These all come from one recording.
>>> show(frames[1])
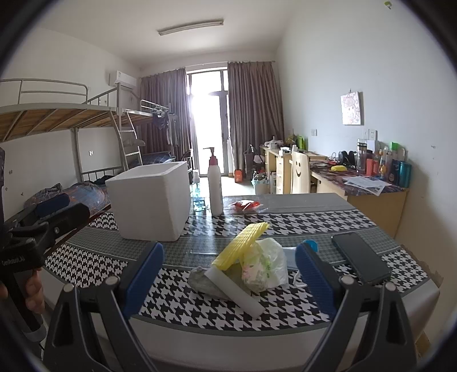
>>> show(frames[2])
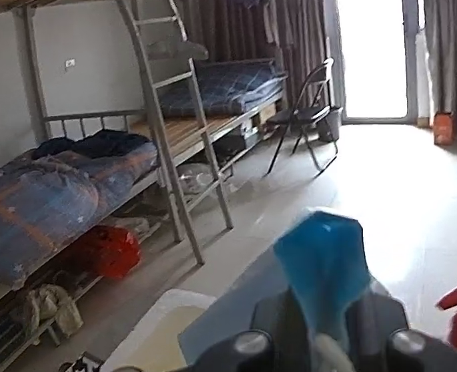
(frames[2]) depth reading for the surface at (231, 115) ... 3002 mm
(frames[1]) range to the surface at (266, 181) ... 2698 mm
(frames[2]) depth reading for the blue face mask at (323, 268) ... 90 mm
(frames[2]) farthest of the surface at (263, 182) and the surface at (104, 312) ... The surface at (263, 182)
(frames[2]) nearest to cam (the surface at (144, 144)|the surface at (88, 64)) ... The surface at (144, 144)
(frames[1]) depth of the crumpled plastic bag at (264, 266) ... 267 mm
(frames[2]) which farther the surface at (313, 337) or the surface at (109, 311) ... The surface at (109, 311)
